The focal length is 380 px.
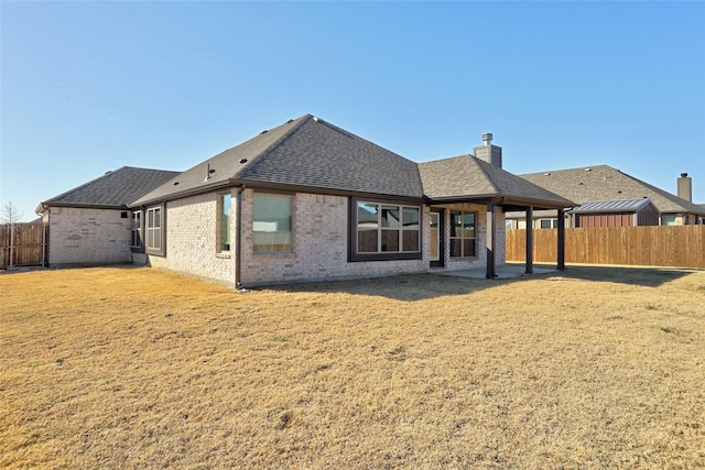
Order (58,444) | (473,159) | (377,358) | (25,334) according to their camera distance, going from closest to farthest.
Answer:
(58,444), (377,358), (25,334), (473,159)

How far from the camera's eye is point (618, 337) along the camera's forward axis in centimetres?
586

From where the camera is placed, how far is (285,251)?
1078 centimetres

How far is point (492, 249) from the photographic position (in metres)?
12.5

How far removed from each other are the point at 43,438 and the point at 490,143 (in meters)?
21.4

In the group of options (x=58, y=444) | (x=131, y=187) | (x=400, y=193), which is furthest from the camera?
(x=131, y=187)

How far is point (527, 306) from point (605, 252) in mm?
15487

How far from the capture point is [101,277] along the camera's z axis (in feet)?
41.3

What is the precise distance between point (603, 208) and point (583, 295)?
57.2ft

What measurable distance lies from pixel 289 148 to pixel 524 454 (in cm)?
1137

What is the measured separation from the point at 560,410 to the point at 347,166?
1081 centimetres

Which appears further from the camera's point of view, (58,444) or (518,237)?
(518,237)

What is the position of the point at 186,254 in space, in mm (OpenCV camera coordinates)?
(-5696, 681, 12922)

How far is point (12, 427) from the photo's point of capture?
10.4 ft

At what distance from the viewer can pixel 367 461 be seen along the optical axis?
107 inches

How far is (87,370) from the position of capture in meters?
4.38

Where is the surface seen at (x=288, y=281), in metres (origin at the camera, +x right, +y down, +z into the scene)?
(-1.83, 1.31, 10.68)

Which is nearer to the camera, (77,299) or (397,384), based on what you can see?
(397,384)

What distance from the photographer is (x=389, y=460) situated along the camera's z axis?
2734 mm

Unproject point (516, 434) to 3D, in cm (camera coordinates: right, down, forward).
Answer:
(135, 165, 311)

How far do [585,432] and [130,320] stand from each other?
6.73 meters

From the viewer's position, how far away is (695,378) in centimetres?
433

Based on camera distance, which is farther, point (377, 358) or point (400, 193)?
point (400, 193)
